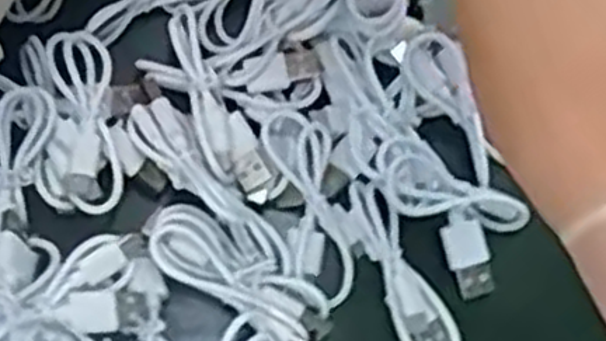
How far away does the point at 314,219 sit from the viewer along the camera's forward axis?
368mm

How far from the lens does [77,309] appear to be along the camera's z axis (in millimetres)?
330

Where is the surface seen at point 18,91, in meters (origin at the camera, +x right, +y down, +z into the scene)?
(-0.107, -0.030, 0.357)

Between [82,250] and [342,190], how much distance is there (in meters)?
0.101

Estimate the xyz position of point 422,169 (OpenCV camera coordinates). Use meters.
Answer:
(0.044, 0.000, 0.363)

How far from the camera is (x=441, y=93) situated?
380 millimetres

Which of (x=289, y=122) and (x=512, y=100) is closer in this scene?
(x=512, y=100)

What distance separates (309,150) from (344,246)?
0.039m

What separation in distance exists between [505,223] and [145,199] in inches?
5.54

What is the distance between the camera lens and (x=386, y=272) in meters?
0.366

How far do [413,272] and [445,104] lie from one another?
6.7 cm

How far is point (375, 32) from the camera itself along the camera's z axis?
380mm

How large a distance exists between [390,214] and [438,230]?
1.9cm

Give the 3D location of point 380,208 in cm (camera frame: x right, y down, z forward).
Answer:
(2.9, 1.4, 37.0)

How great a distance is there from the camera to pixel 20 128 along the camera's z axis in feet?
1.188

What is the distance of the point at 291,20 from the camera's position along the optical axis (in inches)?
14.73

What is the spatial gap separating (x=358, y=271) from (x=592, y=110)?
18.4 centimetres

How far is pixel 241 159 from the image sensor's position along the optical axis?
363 mm

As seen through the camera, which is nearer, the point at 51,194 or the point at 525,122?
the point at 525,122

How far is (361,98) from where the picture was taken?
1.214 ft
